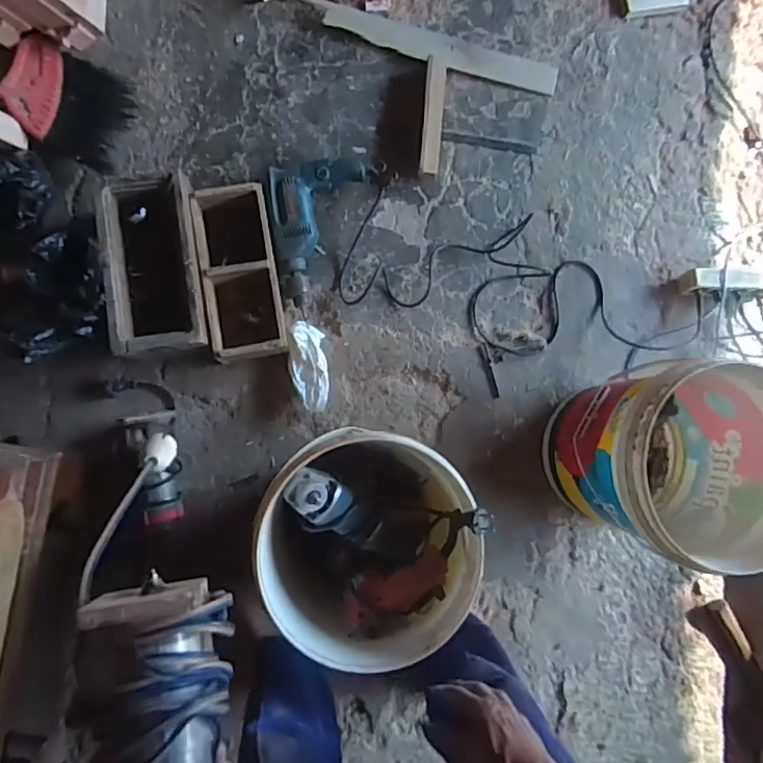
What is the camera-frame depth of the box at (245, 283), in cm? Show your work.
Opposite edges: (225, 185), (251, 358)
Real size parallel to the image plane ≈ 32.2 cm
Size in pixels = √((251 − 225)² + (358 − 185)²) = 175 px
Focal length ≈ 600 px
Distance from the camera = focal length × real size / size in pixels = 600 × 32.2 / 175 = 110.4 cm
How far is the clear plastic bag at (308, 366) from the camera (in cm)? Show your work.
Opposite edges: (304, 321), (312, 411)
Real size parallel to the image plane ≈ 17.3 cm
Size in pixels = √((312 − 304)² + (411 − 321)²) = 90 px
Distance from the camera = focal length × real size / size in pixels = 600 × 17.3 / 90 = 115.3 cm
